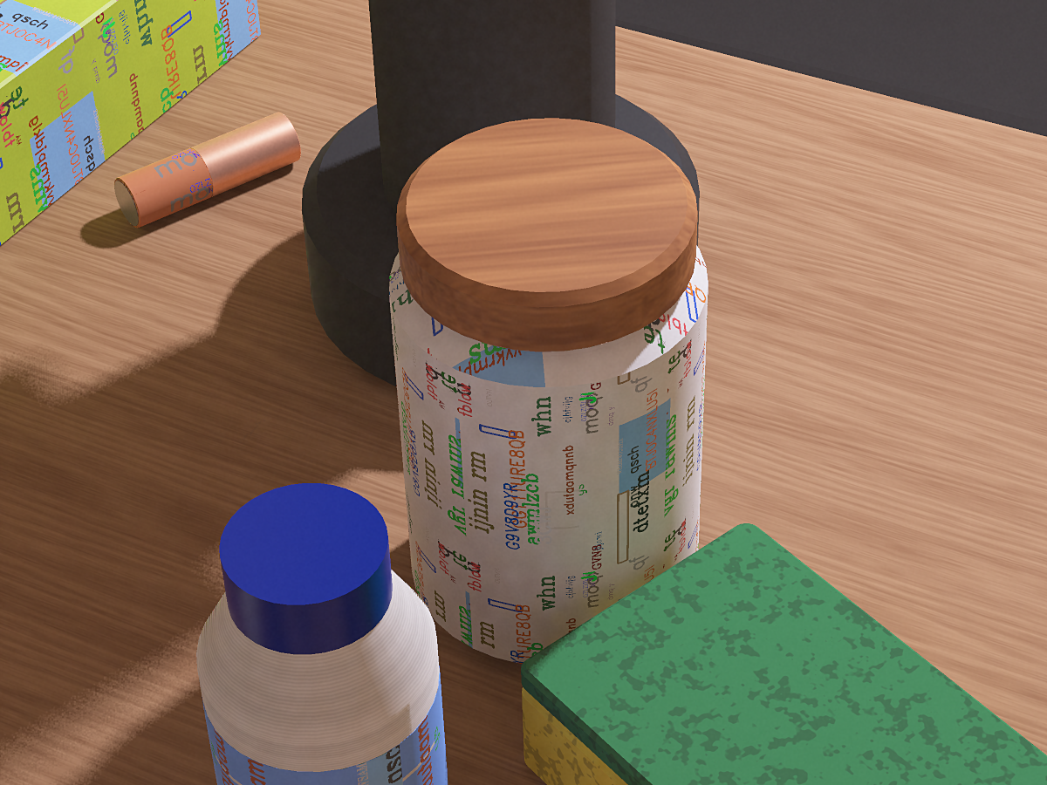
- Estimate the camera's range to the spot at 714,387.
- I'd say 58.3 centimeters.
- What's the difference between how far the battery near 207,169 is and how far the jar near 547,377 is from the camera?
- 17.8 centimeters, approximately.
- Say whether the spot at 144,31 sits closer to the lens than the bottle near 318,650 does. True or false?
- False
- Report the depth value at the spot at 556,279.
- Looks like 44.8 centimeters.
